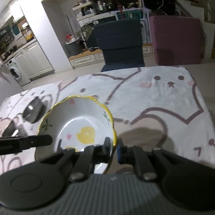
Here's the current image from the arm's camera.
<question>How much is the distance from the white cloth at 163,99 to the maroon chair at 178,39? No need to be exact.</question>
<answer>152 cm.</answer>
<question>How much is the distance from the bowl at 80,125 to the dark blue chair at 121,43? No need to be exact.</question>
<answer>95 cm.</answer>
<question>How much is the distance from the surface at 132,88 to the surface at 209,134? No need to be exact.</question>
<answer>27 cm.</answer>
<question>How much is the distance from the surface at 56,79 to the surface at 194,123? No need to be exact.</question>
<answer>236 cm.</answer>
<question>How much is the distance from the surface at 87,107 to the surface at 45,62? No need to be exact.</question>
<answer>258 cm.</answer>
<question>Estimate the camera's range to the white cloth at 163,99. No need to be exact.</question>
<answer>33 cm.</answer>
